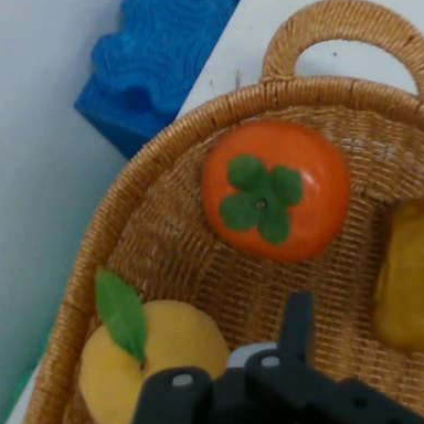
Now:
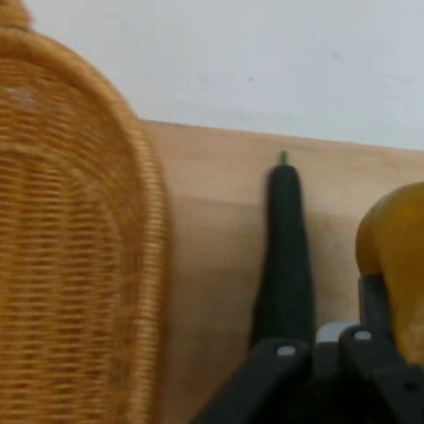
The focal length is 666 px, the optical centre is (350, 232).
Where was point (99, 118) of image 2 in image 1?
out of view
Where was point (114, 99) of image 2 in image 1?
out of view
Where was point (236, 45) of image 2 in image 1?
out of view
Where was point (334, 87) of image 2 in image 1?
out of view
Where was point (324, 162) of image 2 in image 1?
out of view
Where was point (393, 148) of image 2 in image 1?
out of view
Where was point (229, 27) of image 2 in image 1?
out of view
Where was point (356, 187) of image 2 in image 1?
out of view
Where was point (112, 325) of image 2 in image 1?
out of view
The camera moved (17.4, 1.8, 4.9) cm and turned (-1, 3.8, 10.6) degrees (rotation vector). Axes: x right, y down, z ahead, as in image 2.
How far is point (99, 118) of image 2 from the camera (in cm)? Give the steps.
In image 1: out of view, so can't triangulate
Estimated depth: about 35.2 cm
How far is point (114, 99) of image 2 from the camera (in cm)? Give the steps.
In image 1: out of view, so can't triangulate
Estimated depth: about 32.2 cm
